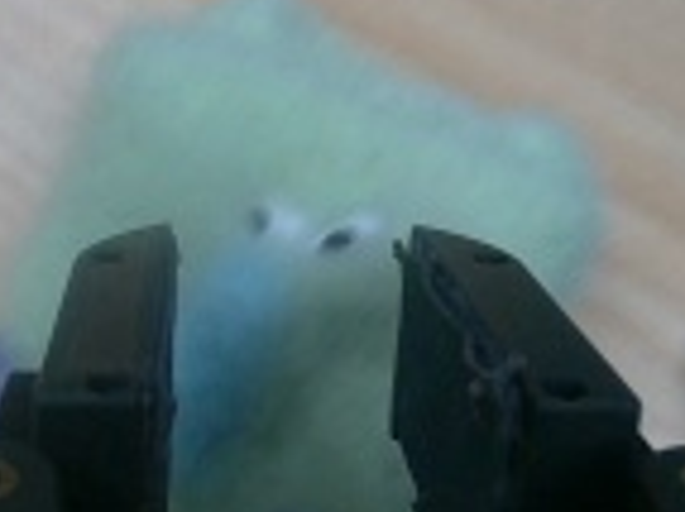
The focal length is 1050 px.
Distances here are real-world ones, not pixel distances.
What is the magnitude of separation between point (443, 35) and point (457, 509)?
0.110 metres

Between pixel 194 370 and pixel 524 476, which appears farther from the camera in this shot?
pixel 194 370

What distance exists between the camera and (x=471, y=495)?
0.081 m

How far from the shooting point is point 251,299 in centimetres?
10.4

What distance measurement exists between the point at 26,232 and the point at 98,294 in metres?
0.065

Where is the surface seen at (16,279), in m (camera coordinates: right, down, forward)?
(-0.045, 0.003, 0.139)

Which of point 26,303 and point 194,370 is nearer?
point 194,370

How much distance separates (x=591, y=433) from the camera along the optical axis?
0.244 ft

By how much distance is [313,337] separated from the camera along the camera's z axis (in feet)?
0.344

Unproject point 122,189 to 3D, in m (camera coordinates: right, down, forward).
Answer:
(-0.027, -0.008, 0.124)

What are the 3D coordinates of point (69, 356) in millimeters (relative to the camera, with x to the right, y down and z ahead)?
(-21, 8, 76)

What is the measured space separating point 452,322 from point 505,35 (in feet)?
0.341

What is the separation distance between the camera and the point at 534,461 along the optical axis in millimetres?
74

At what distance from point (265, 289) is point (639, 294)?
79mm

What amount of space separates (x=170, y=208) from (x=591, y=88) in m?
0.088

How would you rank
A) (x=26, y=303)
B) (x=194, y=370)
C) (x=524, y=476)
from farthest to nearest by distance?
(x=26, y=303)
(x=194, y=370)
(x=524, y=476)

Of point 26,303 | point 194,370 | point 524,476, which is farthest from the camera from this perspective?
point 26,303

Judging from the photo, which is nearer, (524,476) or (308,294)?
(524,476)

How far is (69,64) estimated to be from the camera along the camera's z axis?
0.161 meters

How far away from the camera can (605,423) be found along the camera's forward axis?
0.074m

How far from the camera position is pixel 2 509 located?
6.4 centimetres

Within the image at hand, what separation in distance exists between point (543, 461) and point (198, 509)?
0.041m

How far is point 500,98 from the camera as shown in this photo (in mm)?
175
